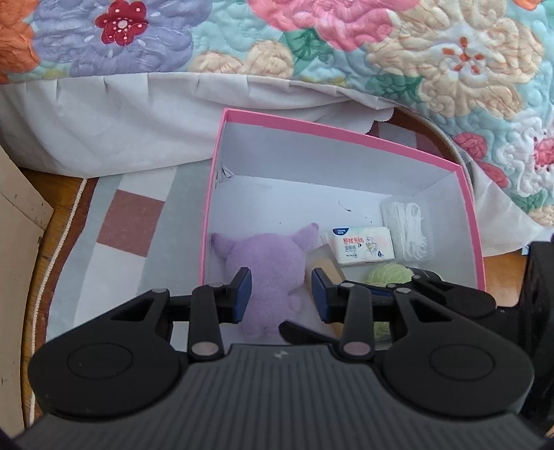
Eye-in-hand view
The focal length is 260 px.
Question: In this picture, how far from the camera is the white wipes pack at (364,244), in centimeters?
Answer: 28.9 cm

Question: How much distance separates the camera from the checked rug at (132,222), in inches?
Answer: 10.2 in

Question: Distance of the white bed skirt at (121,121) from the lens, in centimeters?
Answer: 22.6 cm

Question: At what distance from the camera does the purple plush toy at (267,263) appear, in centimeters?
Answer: 23.8 cm

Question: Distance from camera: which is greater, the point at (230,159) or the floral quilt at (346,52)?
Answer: the point at (230,159)

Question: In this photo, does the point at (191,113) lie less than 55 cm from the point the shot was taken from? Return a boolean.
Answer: true

